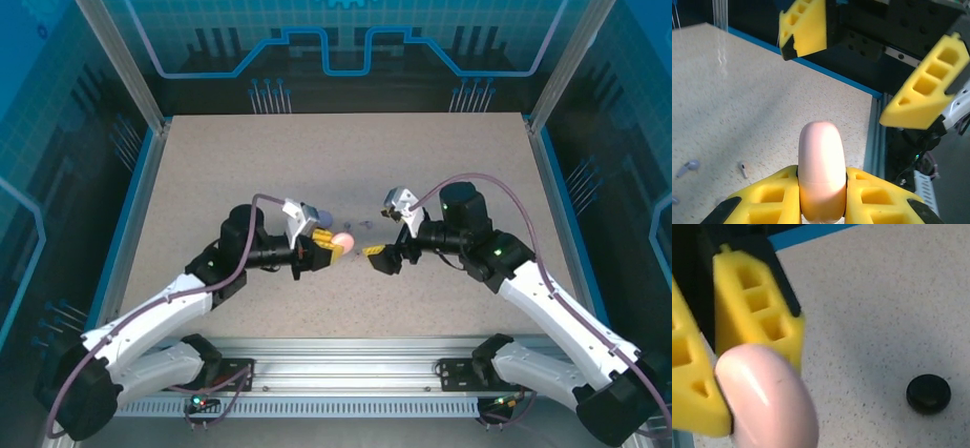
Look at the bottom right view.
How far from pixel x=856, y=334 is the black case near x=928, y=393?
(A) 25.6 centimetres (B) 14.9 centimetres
B

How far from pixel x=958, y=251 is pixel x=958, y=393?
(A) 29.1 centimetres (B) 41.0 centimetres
A

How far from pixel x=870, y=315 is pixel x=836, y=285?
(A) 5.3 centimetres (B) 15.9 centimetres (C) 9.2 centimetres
C

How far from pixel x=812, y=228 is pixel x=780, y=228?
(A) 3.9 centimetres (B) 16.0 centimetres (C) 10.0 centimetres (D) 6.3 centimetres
D

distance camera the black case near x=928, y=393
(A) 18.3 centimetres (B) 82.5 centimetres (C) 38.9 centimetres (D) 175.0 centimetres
C

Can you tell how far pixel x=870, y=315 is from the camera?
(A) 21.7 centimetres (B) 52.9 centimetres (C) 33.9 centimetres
B

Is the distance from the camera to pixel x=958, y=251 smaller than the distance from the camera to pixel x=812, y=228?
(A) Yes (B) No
A

